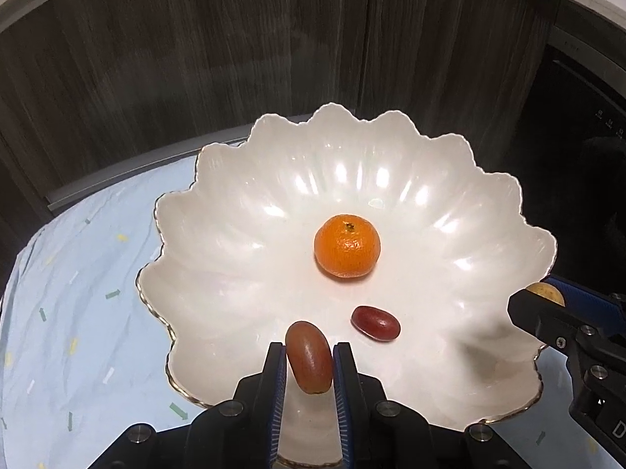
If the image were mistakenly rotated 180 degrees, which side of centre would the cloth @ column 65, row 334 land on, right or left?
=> Right
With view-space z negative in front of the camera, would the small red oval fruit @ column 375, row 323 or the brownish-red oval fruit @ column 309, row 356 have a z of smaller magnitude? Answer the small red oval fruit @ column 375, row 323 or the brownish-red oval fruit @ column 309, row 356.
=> The brownish-red oval fruit
